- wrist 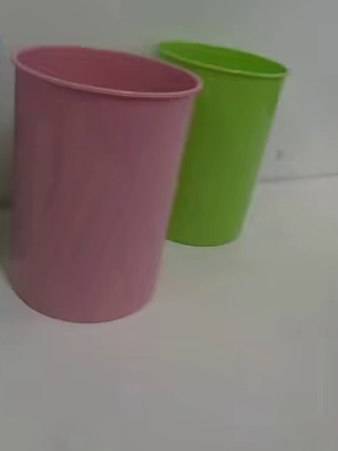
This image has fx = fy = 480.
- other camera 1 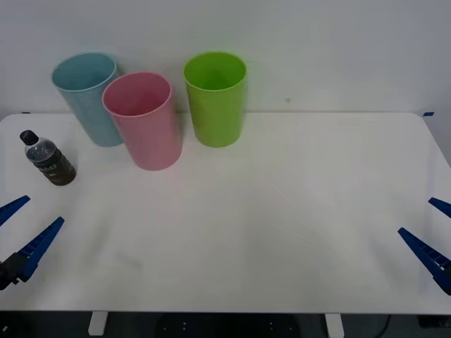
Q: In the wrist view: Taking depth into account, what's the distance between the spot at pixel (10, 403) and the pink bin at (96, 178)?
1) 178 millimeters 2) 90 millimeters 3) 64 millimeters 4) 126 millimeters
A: 1
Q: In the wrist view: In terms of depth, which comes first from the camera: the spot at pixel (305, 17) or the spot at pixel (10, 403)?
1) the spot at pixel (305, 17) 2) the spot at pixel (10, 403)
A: 2
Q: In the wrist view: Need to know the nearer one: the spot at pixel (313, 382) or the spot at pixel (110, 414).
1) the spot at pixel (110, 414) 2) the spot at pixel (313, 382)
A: 1
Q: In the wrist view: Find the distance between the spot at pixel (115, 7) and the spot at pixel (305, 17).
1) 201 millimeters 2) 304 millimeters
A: 2
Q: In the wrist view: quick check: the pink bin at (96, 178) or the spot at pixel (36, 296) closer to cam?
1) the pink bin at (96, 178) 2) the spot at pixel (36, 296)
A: 1
